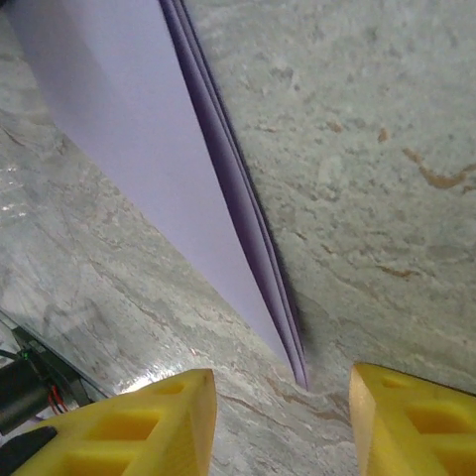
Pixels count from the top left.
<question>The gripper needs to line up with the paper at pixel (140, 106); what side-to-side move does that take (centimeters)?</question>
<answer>left 4.0 cm</answer>
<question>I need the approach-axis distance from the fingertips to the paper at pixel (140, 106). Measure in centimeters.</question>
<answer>4.4 cm</answer>
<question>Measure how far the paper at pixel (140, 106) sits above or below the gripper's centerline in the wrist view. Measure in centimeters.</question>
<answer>up 5.9 cm</answer>
